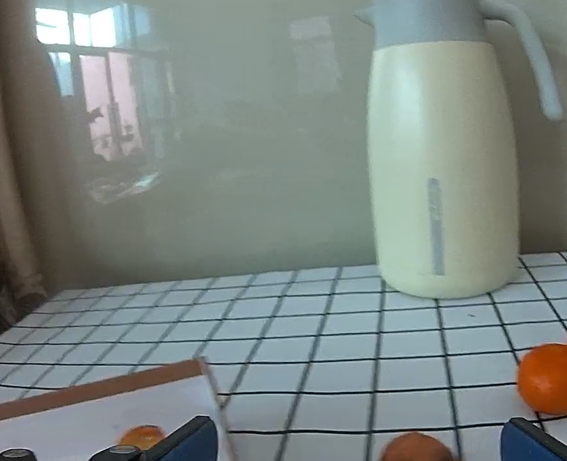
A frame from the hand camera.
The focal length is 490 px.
Query: What's the spatial distance between the point at (268,331) and the point at (30,209)? In mm, please.
Result: About 449 millimetres, straight-line.
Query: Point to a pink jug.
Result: I'd need a view that shows the pink jug, and this one doesn't.
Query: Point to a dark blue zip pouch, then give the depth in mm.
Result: No dark blue zip pouch in view, so I can't say.
Query: Estimate depth: the point at (413,127). In mm, please.
Result: Estimated at 366 millimetres.
